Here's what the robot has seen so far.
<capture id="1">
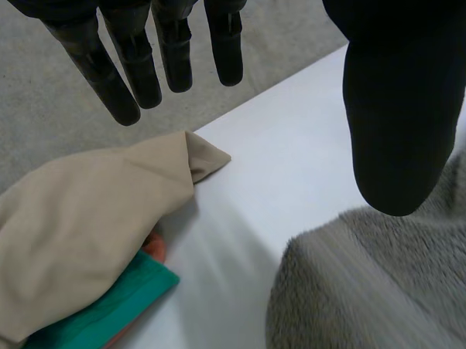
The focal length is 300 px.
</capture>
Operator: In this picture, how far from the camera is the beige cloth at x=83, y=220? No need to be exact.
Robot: 26 cm.
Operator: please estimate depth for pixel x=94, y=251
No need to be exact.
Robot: 25 cm.
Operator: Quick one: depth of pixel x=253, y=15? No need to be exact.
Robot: 59 cm.
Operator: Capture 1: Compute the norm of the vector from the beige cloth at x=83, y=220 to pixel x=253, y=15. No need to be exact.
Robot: 52 cm.
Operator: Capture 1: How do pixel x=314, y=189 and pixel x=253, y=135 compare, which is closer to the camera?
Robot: Pixel x=314, y=189.
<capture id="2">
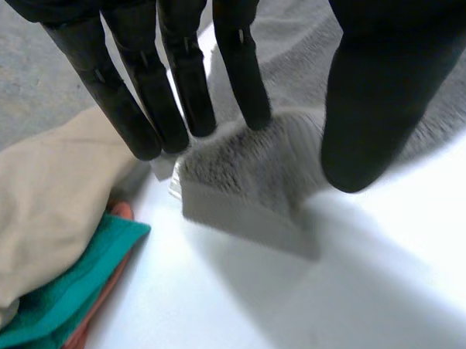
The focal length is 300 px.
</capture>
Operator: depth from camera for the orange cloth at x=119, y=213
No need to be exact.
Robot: 32 cm.
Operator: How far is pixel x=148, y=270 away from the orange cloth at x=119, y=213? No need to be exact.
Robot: 8 cm.
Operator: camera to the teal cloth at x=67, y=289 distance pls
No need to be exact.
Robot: 23 cm.
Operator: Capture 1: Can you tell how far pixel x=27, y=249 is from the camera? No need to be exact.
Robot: 22 cm.
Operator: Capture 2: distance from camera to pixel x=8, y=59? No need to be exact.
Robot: 50 cm.
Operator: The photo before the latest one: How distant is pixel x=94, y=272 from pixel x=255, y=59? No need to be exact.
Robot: 52 cm.
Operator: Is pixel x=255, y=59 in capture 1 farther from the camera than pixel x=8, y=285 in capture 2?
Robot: Yes.
